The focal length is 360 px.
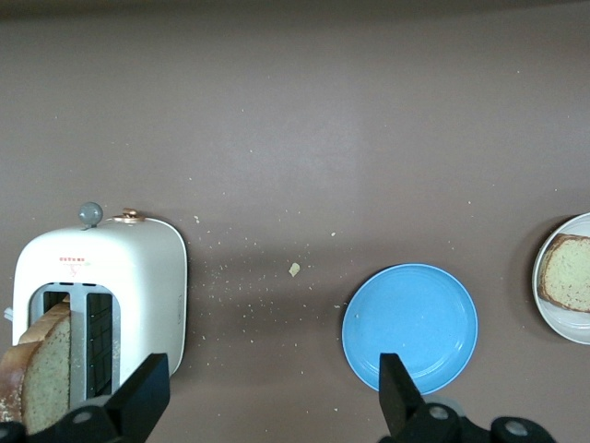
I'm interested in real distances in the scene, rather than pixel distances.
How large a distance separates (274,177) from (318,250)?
0.12 metres

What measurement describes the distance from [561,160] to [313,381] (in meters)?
0.49

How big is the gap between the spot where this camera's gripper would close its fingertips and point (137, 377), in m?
0.06

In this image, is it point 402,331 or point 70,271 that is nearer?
point 70,271

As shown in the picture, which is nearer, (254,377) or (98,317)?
(98,317)

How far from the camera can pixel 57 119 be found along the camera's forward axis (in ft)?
1.59

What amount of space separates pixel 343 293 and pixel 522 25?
18.09 inches

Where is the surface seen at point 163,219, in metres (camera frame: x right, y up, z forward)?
(-0.190, 0.009, 0.504)

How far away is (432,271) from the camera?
1.672ft

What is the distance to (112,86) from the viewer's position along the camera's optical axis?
1.591 feet

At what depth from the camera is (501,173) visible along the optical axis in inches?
20.47

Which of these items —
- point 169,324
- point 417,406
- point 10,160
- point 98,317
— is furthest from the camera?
point 10,160

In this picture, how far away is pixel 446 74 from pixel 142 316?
0.50 meters

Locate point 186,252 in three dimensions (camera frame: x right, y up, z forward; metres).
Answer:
(-0.159, -0.038, 0.509)

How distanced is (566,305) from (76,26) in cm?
79.2

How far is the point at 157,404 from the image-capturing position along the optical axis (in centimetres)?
13.8

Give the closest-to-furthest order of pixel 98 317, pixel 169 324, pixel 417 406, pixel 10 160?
pixel 417 406 < pixel 98 317 < pixel 169 324 < pixel 10 160

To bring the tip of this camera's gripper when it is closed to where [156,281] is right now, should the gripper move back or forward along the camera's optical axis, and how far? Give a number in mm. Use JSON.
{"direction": "forward", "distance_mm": 223}

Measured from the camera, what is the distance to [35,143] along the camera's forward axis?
0.49 metres

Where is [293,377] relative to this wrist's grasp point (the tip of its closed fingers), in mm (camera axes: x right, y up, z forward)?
(4, -164, 369)

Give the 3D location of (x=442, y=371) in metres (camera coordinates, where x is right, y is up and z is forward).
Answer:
(0.216, -0.218, 0.529)

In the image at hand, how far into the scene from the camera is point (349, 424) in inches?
21.40

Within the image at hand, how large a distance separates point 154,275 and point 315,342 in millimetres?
262

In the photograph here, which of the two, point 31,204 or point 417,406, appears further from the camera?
point 31,204

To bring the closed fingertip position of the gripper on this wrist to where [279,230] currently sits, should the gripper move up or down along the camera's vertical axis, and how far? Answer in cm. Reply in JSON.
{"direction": "up", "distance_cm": 5.5}

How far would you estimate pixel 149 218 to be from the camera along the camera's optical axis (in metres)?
0.49

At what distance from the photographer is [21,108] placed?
482 mm
